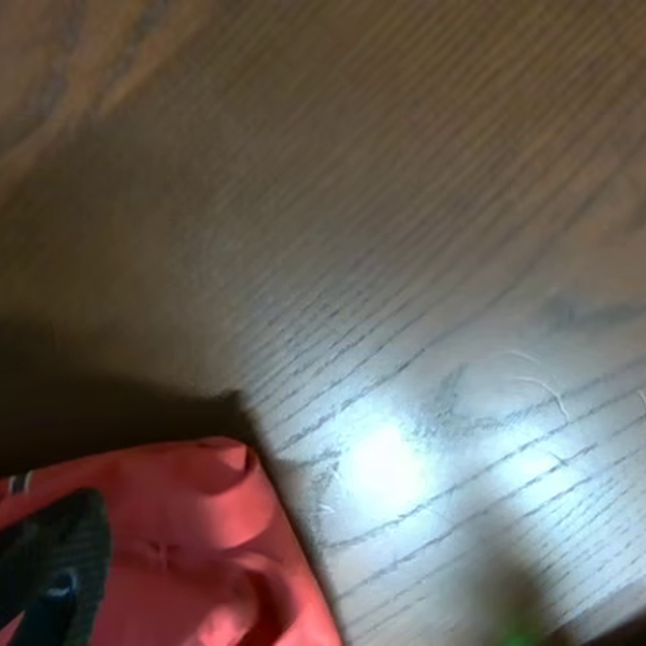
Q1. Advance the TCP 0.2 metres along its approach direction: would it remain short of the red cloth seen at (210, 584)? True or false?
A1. False.

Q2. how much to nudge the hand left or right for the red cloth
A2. 0.084 metres to the left.

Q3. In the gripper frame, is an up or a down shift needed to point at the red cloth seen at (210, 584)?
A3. Down.

